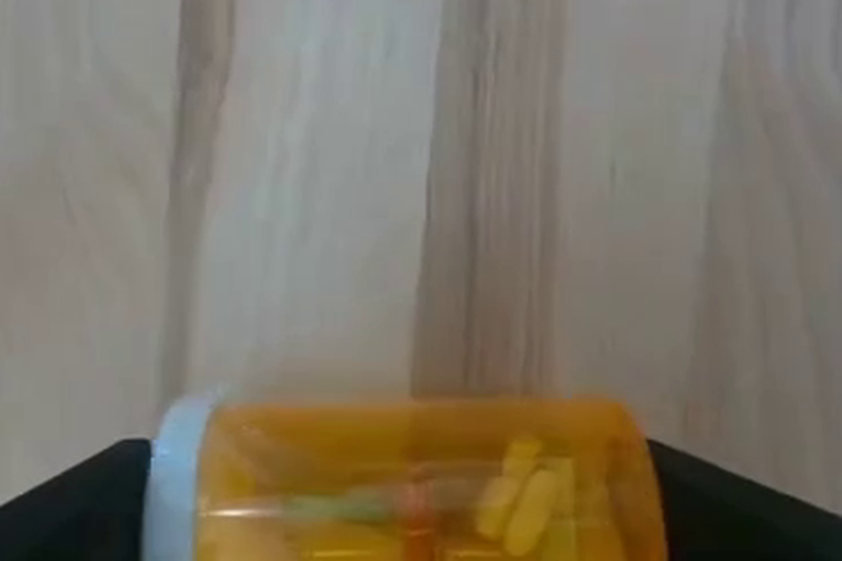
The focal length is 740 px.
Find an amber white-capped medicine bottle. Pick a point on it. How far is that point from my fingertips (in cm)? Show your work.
Where the fingertips would meet: at (390, 476), depth ≈ 11.0 cm
Amber white-capped medicine bottle: at (390, 536), depth ≈ 9.8 cm
Ahead = object depth − fingertip depth = 9.8 − 11.0 = -1.2 cm
Right of the fingertips ≈ -0.1 cm
Down from the fingertips ≈ 0.6 cm
Straight-line distance = √(ahead² + right² + down²) = √((-1.2)² + (-0.1)² + 0.6²) = 1.3 cm
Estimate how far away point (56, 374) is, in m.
0.14
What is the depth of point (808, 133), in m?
0.12
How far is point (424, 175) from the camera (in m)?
0.13
